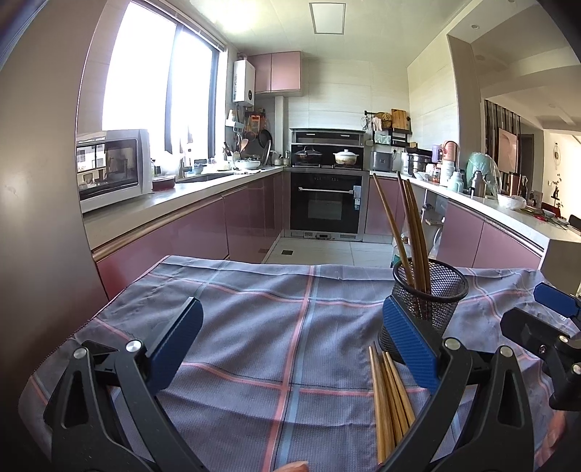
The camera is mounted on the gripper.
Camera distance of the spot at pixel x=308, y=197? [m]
2.362

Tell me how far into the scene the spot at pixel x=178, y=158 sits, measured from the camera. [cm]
129.7

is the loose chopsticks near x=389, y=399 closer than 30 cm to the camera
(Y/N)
Y.

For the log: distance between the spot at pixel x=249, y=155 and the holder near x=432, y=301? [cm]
262.0

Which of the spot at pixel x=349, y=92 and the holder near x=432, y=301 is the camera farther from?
spot at pixel x=349, y=92

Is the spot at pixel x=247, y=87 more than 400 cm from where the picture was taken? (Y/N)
N.

